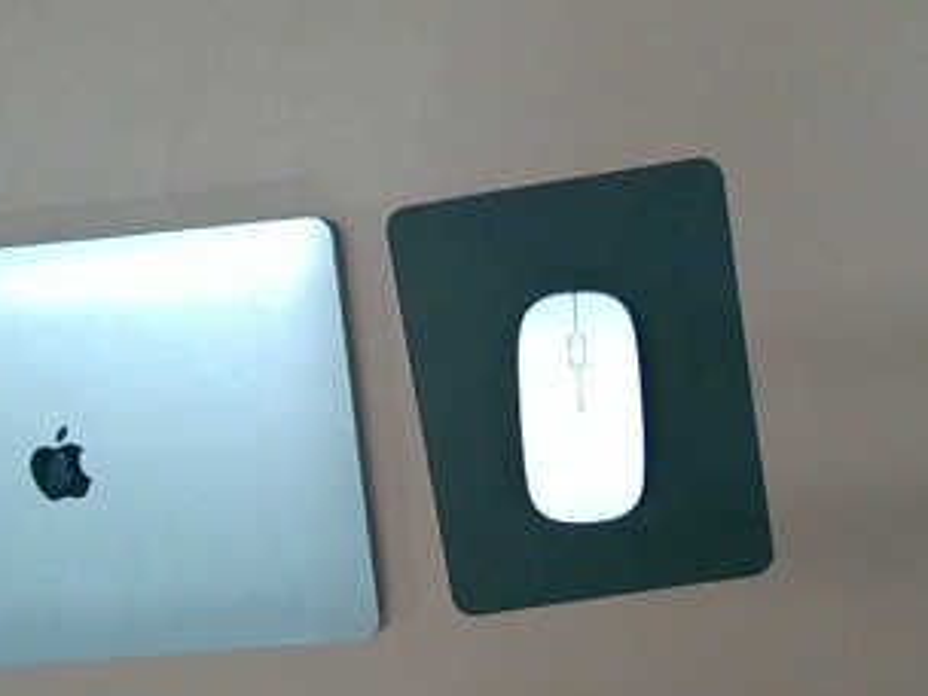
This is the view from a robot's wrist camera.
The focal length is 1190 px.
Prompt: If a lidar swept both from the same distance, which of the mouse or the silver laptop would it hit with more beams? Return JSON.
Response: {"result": "the silver laptop"}

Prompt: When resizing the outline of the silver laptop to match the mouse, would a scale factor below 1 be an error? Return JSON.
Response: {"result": "no"}

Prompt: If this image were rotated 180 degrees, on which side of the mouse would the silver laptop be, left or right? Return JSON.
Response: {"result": "right"}

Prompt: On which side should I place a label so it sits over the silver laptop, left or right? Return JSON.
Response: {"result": "left"}

